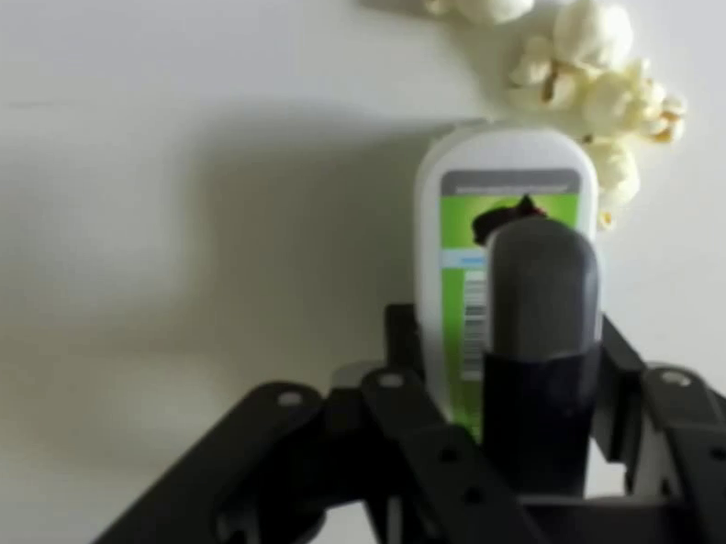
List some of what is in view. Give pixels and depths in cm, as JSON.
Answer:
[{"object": "white brush", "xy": [458, 302], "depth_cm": 14.5}]

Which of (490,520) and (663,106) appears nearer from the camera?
(490,520)

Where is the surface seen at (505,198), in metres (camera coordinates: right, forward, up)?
(0.029, 0.139, 0.015)

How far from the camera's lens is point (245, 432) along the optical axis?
4.29 inches

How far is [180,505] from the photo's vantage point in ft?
0.304

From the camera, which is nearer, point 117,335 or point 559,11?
point 559,11

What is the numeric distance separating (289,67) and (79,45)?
0.159ft

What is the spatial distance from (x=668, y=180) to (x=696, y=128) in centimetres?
1.4

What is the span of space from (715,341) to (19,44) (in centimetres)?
19.2

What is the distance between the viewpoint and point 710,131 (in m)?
0.167

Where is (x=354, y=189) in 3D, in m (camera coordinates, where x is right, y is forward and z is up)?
(-0.002, 0.169, 0.021)

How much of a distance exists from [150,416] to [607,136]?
0.464ft

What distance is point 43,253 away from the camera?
0.566ft

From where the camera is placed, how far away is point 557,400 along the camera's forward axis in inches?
4.90

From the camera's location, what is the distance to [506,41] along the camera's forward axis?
15.9 cm

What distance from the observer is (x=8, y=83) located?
0.521 feet

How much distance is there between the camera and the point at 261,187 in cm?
16.8

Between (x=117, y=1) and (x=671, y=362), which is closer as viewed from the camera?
(x=117, y=1)
